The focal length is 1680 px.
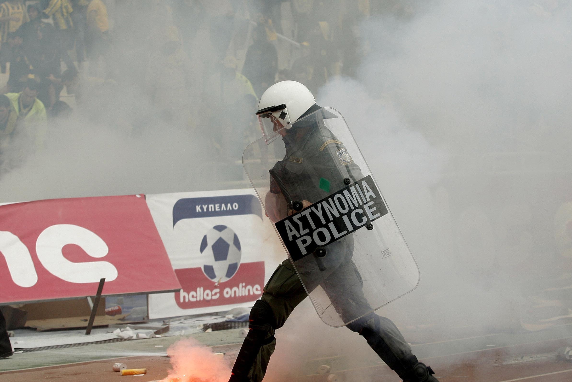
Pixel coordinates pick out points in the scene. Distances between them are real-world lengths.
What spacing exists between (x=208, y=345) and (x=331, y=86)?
229cm

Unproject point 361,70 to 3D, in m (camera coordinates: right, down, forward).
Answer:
(0.72, -1.15, 16.14)

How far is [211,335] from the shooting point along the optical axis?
1461cm

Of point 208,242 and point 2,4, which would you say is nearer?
point 208,242

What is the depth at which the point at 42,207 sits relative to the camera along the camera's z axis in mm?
15108

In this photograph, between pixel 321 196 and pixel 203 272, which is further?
pixel 203 272

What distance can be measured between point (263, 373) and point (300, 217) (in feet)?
2.83

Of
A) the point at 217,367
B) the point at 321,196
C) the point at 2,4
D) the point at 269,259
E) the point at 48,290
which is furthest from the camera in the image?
the point at 2,4

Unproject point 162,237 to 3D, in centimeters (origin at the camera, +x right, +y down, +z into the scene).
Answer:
(-118, 44, 1615)

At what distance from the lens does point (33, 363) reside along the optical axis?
12.4 meters

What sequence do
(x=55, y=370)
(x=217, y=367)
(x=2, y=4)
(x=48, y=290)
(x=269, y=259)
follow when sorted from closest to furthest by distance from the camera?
(x=217, y=367), (x=55, y=370), (x=48, y=290), (x=269, y=259), (x=2, y=4)

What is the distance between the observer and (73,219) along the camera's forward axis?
50.1 feet

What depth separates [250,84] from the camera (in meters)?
23.4

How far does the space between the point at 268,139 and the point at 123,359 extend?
4.39 m

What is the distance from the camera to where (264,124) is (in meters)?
8.73

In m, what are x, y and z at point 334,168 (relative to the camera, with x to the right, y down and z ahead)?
(0.24, -0.11, 8.26)

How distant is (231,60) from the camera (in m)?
24.1

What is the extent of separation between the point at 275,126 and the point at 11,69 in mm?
12879

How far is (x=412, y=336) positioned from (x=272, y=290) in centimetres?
580

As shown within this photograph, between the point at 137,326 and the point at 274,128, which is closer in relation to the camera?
the point at 274,128

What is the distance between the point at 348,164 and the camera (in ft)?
27.4

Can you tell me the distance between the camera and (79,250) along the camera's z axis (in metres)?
15.1

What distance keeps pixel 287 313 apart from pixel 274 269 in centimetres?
805
